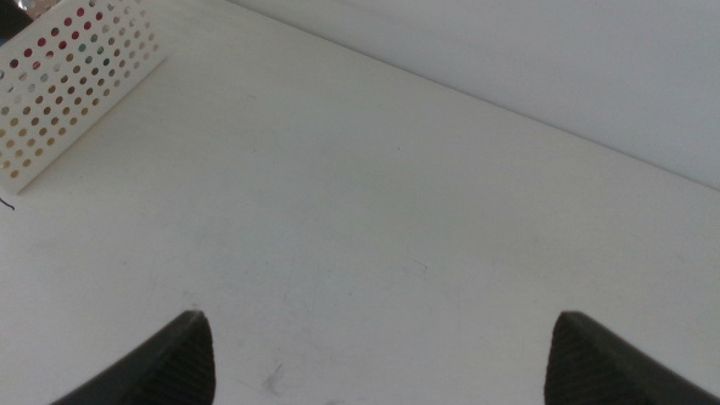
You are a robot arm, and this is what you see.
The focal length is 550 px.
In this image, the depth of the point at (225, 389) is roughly 0.461m.
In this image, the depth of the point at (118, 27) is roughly 0.584m.
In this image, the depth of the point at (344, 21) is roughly 0.667m.
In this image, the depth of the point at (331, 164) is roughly 0.589m.
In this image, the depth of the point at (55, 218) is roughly 0.551m.
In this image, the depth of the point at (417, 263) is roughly 0.522m.
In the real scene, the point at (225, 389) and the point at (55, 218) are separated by 0.256m, point to point.
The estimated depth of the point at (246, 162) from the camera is 0.587m.
